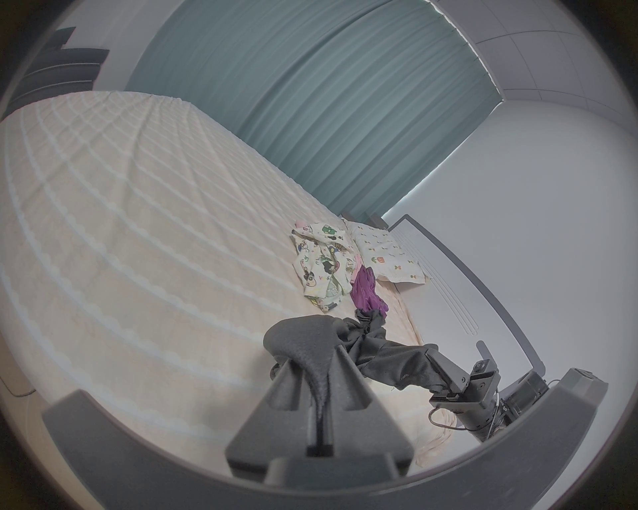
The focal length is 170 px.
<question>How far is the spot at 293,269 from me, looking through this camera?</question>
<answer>about 475 mm</answer>
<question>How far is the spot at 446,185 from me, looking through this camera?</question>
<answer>about 1246 mm</answer>
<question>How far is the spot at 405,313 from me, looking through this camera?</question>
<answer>about 922 mm</answer>
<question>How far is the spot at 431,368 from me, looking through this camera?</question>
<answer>about 161 mm</answer>
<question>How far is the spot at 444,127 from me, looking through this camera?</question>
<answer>about 1236 mm</answer>
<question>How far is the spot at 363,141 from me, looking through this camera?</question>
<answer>about 1374 mm</answer>
